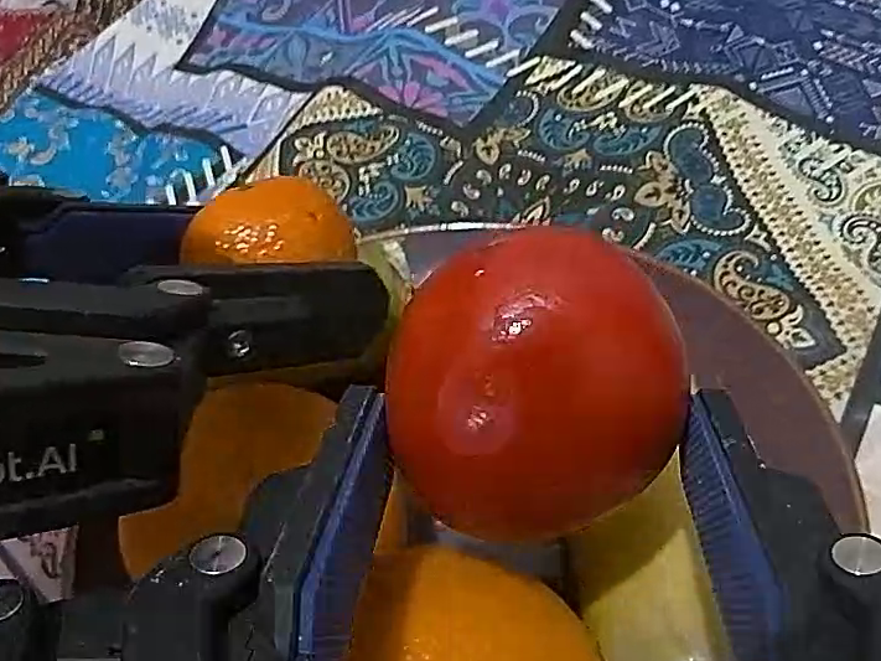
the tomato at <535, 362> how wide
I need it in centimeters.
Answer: 4.5
